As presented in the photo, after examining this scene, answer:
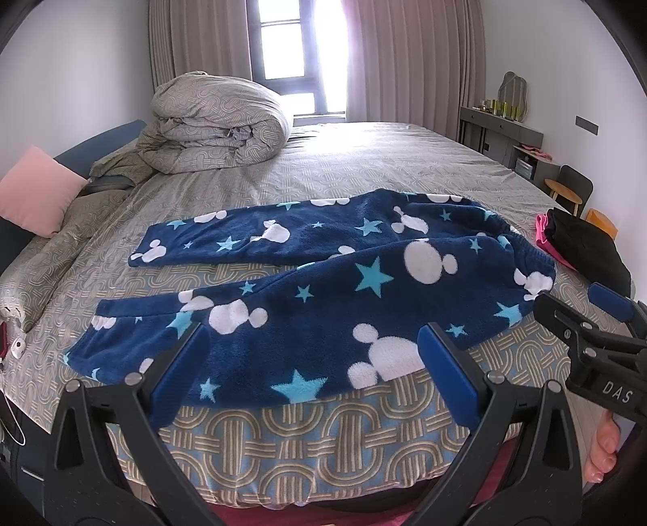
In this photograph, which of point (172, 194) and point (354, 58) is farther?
point (354, 58)

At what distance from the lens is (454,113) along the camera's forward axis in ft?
6.580

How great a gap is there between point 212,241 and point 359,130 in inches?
46.66

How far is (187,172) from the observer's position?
0.891 meters

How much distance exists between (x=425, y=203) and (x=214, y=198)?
53.8 cm

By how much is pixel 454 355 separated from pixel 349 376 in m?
0.169

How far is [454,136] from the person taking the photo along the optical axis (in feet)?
7.118

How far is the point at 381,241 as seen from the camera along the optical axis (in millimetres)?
394

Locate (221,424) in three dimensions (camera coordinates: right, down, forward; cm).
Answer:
(-9.0, 16.3, 19.8)

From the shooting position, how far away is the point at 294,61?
210.7 cm

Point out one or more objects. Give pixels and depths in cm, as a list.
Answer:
- bed [324, 429]: 19.4 cm
- pants [324, 291]: 31.4 cm

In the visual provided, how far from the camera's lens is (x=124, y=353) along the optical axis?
0.250 metres

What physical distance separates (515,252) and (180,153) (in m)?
1.149

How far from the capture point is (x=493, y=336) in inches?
9.66

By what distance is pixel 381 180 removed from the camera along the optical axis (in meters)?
0.654

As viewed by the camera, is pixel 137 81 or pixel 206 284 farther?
pixel 137 81

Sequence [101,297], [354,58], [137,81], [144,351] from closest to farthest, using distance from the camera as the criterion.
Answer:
[144,351] → [101,297] → [137,81] → [354,58]

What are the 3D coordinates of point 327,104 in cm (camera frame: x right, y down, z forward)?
(17.4, -178.3, 246.8)
